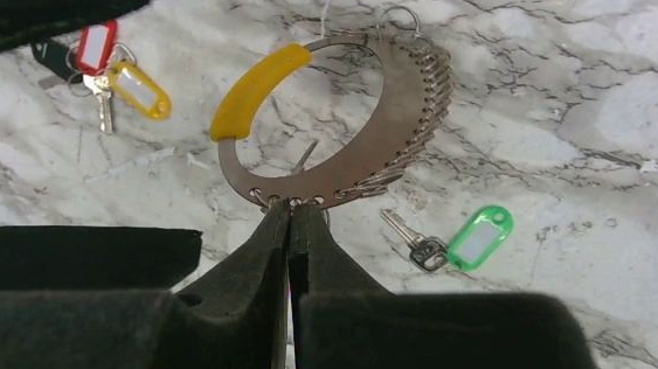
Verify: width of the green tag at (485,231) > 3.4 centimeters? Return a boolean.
False
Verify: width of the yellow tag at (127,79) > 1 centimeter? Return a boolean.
True
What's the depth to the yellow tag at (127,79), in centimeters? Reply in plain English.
In camera coordinates, the yellow tag at (127,79) has a depth of 31.0 centimeters.
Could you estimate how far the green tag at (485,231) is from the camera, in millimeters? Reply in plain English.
Seen from the camera, the green tag at (485,231) lies at a depth of 278 millimeters.
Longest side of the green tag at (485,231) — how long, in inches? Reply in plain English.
End to end, the green tag at (485,231) spans about 1.9 inches.
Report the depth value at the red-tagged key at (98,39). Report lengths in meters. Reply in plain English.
The depth of the red-tagged key at (98,39) is 0.307 meters.
